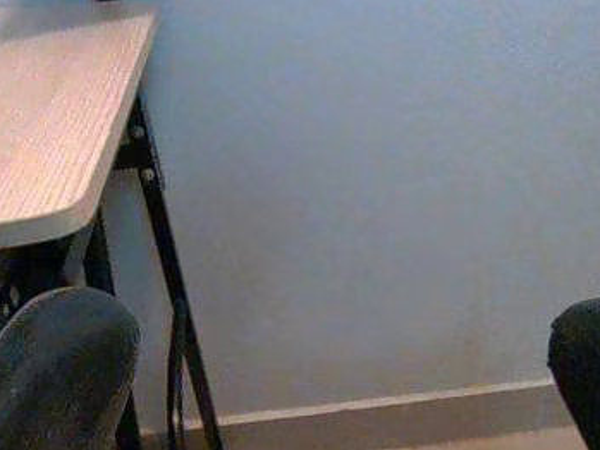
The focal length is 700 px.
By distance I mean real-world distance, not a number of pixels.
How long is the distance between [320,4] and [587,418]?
25.67 inches

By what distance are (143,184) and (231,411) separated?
411 millimetres

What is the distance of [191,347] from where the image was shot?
2.805 feet

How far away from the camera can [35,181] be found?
0.340 m

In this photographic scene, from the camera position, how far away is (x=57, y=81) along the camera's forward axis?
1.538 feet

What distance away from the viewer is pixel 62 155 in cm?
36.4

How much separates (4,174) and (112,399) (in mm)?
288

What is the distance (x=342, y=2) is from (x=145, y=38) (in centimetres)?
23.7

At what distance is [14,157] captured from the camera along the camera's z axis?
36.8cm

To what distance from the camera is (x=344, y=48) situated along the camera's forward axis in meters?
0.727

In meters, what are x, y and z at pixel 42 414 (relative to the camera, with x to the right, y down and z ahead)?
(-0.026, 0.019, 0.069)

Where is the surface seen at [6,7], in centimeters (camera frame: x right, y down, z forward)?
(-27.2, -20.0, 66.5)

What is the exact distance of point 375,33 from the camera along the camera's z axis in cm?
72.2

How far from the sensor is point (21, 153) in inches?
14.64

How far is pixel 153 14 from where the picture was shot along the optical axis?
59.0 cm

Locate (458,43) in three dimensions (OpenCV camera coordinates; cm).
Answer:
(16.1, -18.3, 73.6)

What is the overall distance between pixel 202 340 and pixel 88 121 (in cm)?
55.2
